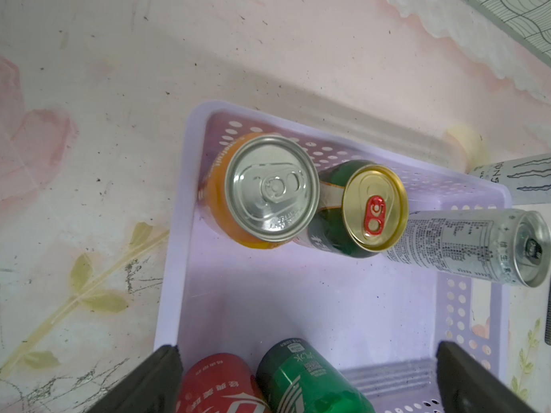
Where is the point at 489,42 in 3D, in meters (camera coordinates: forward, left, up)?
(0.403, -0.355, 0.254)

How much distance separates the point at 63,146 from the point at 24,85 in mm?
45

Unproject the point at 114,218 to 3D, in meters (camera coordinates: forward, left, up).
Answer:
(0.228, 0.124, -0.009)

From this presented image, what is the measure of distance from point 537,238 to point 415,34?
294 millimetres

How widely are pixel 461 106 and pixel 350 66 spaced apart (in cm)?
20.3

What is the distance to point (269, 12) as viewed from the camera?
0.911 ft

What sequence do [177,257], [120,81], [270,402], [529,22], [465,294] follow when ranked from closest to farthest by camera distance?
[177,257], [270,402], [120,81], [465,294], [529,22]

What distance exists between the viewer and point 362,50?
31.5cm

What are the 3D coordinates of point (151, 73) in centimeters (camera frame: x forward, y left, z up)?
(24.1, 10.1, 10.5)

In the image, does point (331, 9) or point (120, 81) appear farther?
point (331, 9)

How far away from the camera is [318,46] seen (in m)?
0.295

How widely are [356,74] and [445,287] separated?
27.8cm

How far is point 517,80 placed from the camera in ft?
1.400

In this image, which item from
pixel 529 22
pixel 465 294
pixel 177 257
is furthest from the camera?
pixel 529 22

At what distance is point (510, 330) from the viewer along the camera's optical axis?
395mm

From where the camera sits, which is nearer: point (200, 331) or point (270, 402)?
point (270, 402)

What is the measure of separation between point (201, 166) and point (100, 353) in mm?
161

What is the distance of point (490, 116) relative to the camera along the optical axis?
15.65 inches

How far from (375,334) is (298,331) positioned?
4.01 inches

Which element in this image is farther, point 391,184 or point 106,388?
point 106,388

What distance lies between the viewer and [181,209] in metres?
0.165

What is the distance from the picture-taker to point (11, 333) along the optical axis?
20.7cm

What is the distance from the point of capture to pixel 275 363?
0.231 metres
